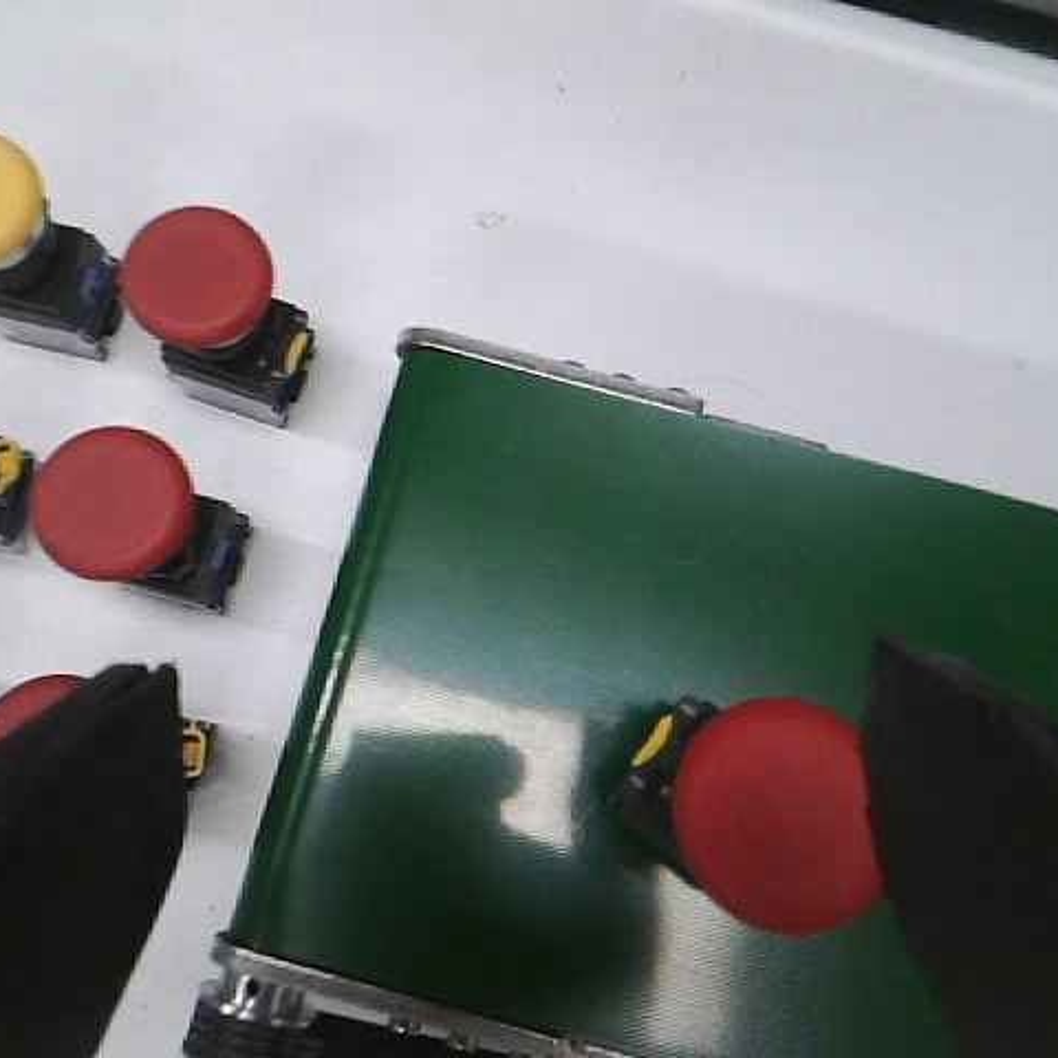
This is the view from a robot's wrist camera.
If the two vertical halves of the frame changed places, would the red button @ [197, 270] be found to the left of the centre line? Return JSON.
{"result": "no"}
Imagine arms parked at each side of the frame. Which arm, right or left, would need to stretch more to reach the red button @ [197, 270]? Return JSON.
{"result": "right"}
